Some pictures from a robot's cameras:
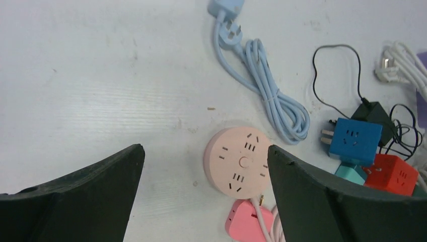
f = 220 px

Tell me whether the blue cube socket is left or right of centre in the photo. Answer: Right.
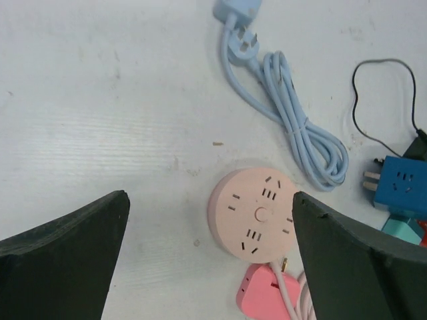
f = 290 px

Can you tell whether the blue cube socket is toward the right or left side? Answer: Right.
